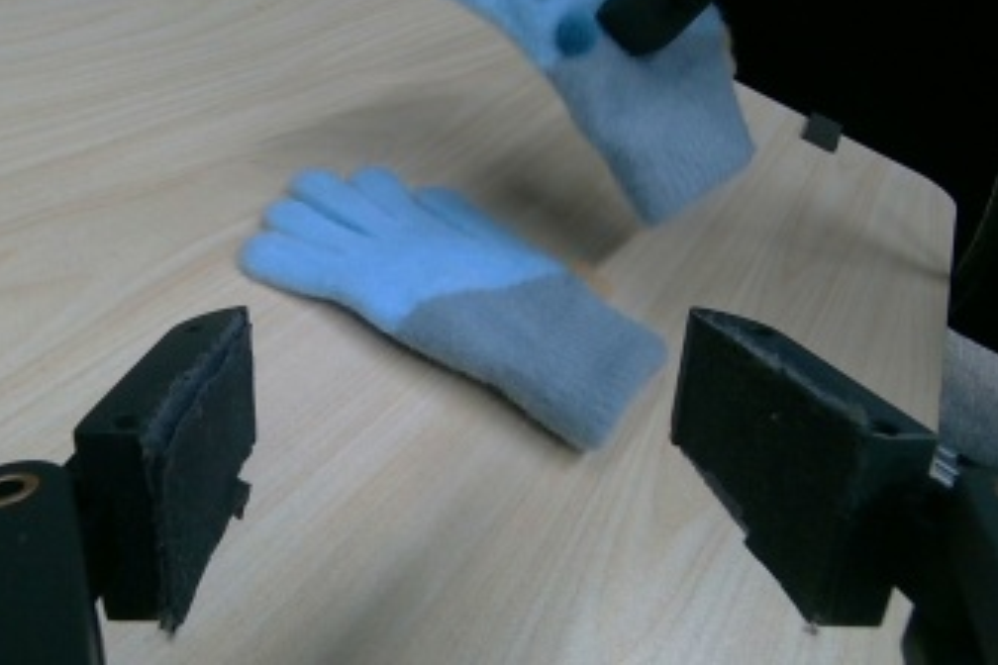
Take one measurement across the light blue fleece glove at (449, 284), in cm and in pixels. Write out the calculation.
True size ≈ 12.7 cm
Edge pixels: (287, 199), (639, 385)
Size in the image = √((639 − 287)² + (385 − 199)²) = 398 px
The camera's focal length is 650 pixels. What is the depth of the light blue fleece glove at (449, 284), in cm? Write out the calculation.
Depth = focal length × true size / size in the image = 650 × 12.7 / 398 = 20.7 cm
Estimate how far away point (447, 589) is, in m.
0.15
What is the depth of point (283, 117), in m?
0.27
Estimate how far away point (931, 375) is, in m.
0.25
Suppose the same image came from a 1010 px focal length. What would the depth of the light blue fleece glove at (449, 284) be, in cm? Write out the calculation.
Depth = focal length × true size / size in the image = 1010 × 12.7 / 398 = 32.2 cm
